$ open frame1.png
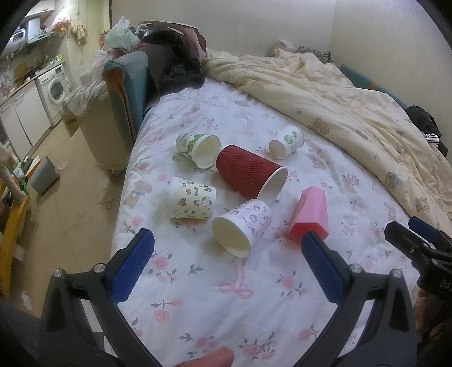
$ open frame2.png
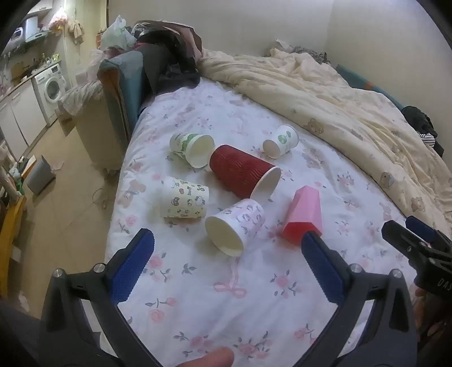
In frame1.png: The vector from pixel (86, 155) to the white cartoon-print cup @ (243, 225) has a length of 144 cm.
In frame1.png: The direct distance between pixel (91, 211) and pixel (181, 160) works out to 81 cm.
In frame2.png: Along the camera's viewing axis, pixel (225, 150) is 33 cm out.
